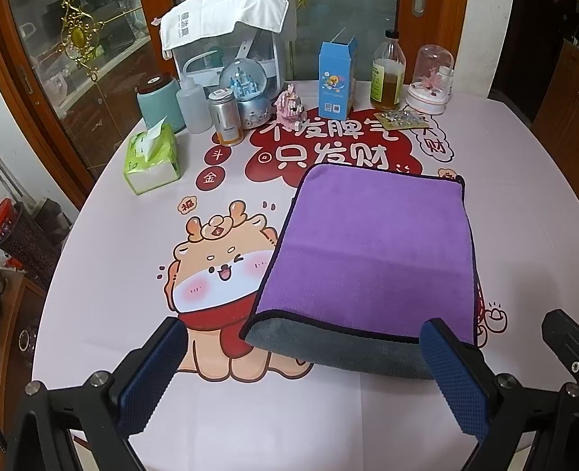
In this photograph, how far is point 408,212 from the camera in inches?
15.85

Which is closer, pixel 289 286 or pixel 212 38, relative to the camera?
pixel 289 286

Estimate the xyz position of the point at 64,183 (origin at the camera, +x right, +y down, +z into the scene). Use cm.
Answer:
(-109.5, -25.5, 100.9)

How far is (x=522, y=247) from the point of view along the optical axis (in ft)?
1.148

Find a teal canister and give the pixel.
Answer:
(158,104)

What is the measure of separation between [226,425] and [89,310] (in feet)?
0.929

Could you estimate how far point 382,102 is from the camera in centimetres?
56.5

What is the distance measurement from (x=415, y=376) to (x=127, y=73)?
5.923ft

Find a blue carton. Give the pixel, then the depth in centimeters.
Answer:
[336,79], 48.4 centimeters

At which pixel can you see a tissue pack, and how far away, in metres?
(151, 156), 0.450 metres

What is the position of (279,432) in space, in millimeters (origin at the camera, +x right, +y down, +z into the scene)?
(-13, 217, 252)

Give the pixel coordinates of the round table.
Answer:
[529,206]

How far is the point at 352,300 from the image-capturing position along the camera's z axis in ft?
1.091

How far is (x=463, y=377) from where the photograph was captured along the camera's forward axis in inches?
2.69

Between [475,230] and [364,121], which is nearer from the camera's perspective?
[475,230]

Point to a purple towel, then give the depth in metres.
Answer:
(375, 246), 0.373 metres

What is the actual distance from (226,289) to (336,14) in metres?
0.739

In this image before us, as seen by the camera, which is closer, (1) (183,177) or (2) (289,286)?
(2) (289,286)

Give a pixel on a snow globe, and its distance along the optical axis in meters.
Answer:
[244,88], 0.508 meters

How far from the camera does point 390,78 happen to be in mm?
508

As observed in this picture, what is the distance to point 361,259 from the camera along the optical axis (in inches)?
14.37

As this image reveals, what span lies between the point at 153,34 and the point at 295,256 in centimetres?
72.7

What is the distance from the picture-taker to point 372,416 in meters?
0.252
